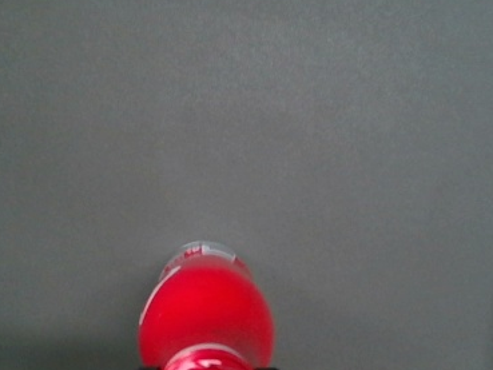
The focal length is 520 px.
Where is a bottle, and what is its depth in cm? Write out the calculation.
Location: (206, 323)
Edge pixels: (143, 361), (269, 361)
Size in pixels = 269 - 143 = 126 px
Actual size ≈ 4.0 cm
Distance = focal length · actual size / size in pixels = 520 · 4.0 / 126 = 16.5 cm
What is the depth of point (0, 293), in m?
0.282
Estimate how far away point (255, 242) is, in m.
0.298
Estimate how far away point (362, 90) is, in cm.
30.1
